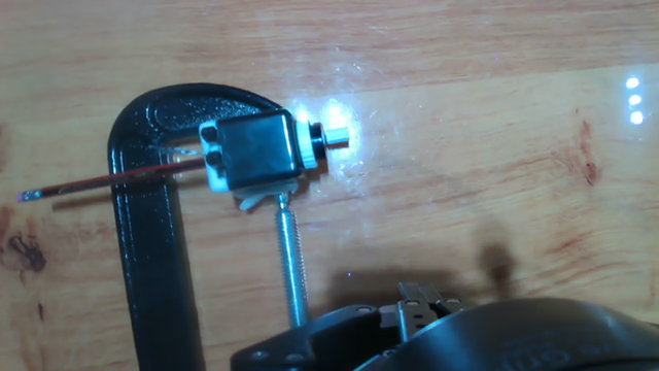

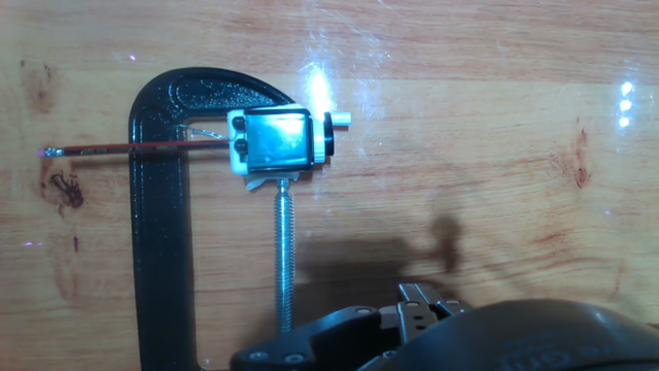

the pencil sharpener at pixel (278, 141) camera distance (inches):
12.9
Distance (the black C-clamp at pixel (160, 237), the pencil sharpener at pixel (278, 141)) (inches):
5.8
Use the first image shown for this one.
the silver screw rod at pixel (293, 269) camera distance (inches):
14.2
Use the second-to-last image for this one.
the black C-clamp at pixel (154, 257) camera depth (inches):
14.0
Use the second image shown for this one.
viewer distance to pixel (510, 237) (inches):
16.4
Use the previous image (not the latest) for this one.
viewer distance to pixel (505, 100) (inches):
14.6
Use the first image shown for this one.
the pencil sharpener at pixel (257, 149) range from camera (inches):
11.3
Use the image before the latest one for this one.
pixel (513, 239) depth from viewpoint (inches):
14.5
